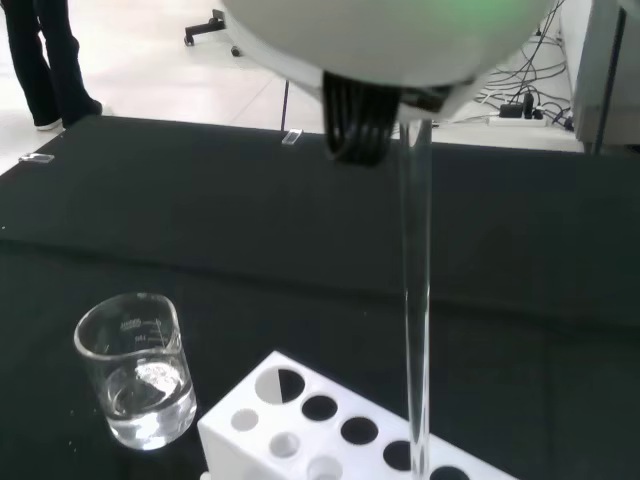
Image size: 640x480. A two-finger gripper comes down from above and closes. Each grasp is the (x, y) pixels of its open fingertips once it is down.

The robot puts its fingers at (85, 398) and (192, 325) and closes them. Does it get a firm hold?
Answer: Yes

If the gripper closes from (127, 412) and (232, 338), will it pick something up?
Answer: No

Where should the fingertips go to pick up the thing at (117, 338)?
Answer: [[68, 376], [196, 332]]

